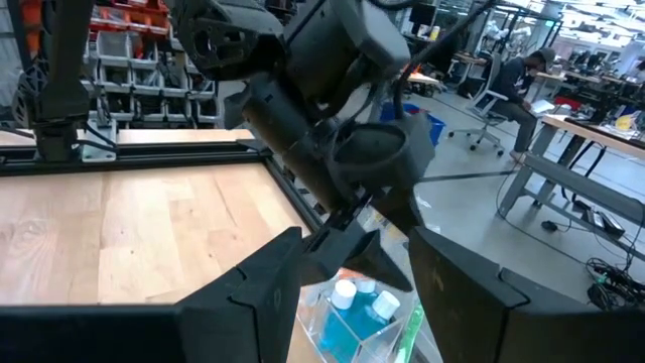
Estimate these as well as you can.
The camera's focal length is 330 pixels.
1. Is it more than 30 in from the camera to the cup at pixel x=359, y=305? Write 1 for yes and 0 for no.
0
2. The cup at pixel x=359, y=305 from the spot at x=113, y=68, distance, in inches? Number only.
83.6
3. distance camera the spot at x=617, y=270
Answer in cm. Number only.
207.3
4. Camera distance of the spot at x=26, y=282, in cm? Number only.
36.8
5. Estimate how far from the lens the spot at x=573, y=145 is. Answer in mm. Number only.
2414
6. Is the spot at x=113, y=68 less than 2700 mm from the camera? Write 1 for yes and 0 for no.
1
